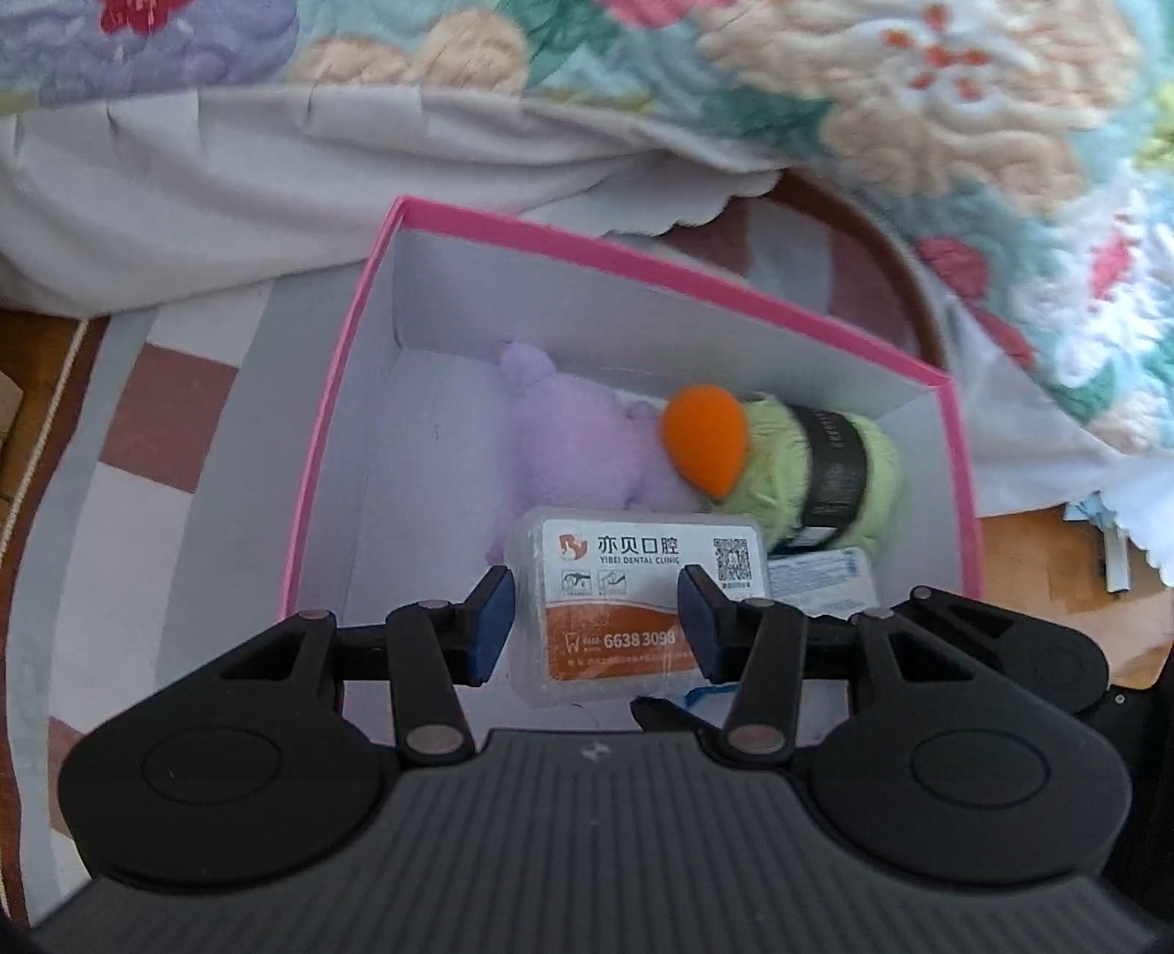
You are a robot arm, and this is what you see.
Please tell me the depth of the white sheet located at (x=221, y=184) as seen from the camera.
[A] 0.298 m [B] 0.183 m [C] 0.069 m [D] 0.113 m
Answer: B
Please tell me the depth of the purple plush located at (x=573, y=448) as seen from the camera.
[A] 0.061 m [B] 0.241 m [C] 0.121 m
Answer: B
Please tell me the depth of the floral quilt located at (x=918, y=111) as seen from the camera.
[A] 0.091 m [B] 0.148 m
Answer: B
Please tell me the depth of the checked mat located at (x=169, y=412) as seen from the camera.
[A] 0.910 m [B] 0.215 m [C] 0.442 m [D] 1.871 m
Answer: B
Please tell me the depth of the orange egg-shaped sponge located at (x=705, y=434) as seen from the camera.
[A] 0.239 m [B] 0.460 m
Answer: A
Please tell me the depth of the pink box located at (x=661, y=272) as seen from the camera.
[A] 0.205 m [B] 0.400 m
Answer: A
